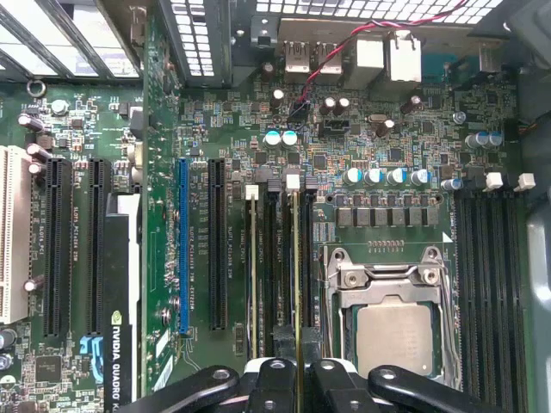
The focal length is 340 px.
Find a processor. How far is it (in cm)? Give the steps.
Pixel: (395, 338)
Edges: (356, 337), (431, 334)
Apparent size = sqrt((431 - 356)^2 + (337 - 334)^2) = 75 px
Real size: about 4.3 cm
Depth = focal length * real size / apparent size = 340 * 4.3 / 75 = 19.5 cm
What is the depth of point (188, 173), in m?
0.186
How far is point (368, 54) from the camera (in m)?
0.172
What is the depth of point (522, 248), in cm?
20.6
